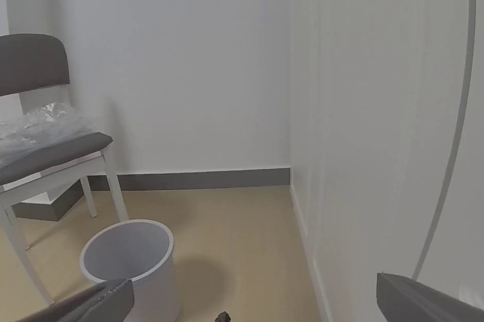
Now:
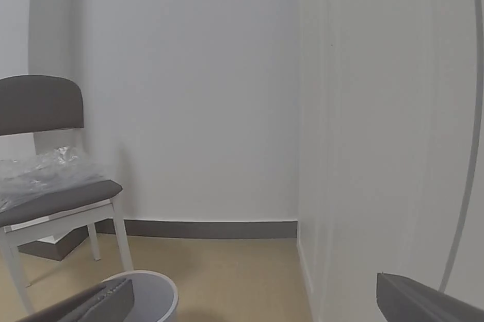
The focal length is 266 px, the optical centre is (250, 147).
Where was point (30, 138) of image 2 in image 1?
[16, 98]
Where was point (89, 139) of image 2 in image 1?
[76, 94]
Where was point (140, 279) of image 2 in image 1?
[135, 228]
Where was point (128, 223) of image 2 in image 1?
[121, 178]
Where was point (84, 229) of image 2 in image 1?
[78, 186]
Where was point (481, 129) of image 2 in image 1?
[476, 33]
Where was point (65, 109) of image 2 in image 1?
[50, 66]
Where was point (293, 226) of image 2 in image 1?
[286, 173]
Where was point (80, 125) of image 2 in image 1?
[66, 82]
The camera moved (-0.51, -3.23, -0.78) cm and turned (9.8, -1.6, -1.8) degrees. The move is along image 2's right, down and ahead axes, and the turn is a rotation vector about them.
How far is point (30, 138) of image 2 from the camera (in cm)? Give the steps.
Match in image 1: (16, 98)
Lens distortion: too large to triangulate
Depth by eye: about 89.0 cm
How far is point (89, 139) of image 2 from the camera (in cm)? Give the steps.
Match in image 1: (76, 94)
Lens distortion: too large to triangulate
Depth by eye: about 117.9 cm
